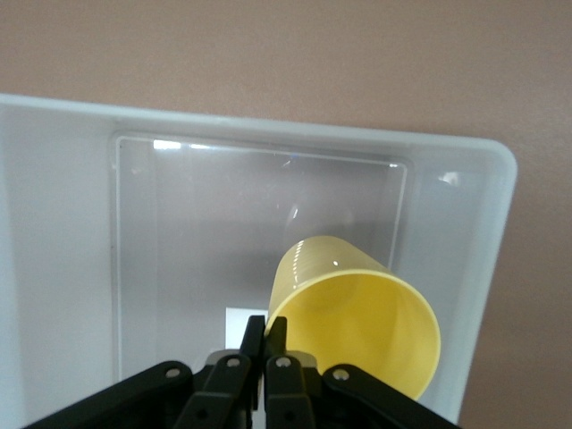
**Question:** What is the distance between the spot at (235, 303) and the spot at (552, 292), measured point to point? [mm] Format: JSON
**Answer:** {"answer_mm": 245}

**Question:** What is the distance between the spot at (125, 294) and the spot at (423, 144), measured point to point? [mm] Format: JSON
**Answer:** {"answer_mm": 246}

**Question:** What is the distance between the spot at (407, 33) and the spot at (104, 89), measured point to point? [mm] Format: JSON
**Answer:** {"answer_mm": 216}

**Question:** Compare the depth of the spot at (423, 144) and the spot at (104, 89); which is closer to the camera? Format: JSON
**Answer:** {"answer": "spot at (423, 144)"}

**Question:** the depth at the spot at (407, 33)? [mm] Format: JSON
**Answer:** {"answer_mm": 232}

